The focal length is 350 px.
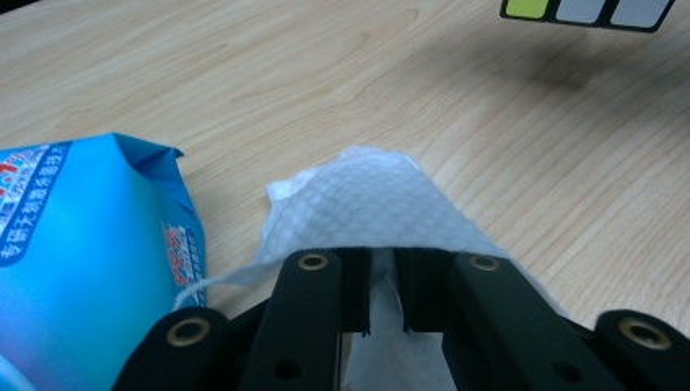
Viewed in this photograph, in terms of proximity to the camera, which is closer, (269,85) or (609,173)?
(609,173)

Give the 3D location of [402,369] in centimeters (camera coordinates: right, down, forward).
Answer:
(1.5, 4.6, 9.4)

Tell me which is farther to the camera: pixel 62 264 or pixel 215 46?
pixel 215 46

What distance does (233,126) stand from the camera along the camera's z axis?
18.9 centimetres

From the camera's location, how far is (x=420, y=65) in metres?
0.204

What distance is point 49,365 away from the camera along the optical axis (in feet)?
0.221

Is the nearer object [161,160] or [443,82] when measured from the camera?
[161,160]

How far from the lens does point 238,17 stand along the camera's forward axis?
0.849ft

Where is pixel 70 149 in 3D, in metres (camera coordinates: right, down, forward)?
(-0.078, -0.013, 0.099)

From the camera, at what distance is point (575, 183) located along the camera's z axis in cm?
14.9

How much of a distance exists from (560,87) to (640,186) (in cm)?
6.6

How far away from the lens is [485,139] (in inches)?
6.58

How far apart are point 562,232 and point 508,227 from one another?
20 millimetres

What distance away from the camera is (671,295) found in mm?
119

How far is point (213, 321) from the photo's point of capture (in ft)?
0.192

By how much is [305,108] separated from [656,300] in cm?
16.8

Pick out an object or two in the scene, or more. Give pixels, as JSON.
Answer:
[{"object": "white wet wipe", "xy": [366, 202]}]

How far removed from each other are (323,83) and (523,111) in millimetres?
107
